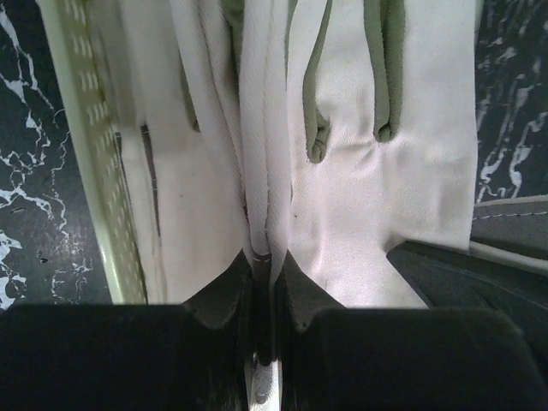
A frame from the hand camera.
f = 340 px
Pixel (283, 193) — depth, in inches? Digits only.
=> 4.2
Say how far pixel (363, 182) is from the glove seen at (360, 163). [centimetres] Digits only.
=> 0.9
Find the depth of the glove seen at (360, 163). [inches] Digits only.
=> 5.5
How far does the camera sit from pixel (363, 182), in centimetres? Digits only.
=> 14.4
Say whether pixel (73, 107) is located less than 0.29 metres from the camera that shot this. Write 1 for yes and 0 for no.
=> 1
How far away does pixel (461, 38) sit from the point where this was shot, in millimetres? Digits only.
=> 123
